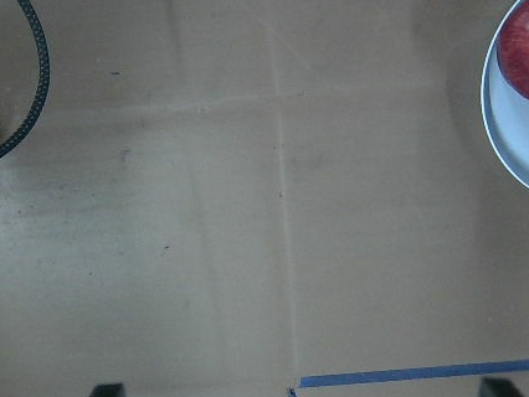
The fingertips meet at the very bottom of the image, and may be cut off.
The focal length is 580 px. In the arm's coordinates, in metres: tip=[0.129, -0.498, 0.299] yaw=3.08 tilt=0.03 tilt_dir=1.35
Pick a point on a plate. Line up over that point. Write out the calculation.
Plate: pixel (514, 119)
Spot straight below the gripper: (273, 206)
Offset right in the picture ≈ 0.183 m
Offset up in the picture ≈ 0.064 m
Picture right, in the arm's axes = (cos(yaw), sin(yaw)) = (cos(3.08), sin(3.08)) = (-0.998, 0.062)
Picture up, in the arm's axes = (-sin(yaw), cos(yaw)) = (-0.062, -0.998)
Move = offset right · picture right + offset up · picture up = 0.183 · (-0.998, 0.062) + 0.064 · (-0.062, -0.998) = (-0.187, -0.053) m
New position = tip + move = (0.129, -0.498) + (-0.187, -0.053) = (-0.058, -0.551) m
Length of the move = √((-0.187)² + (-0.053)²) = 0.194 m
Lined up before the move (within 0.02 m)? 0.194 ≥ 0.02, so no
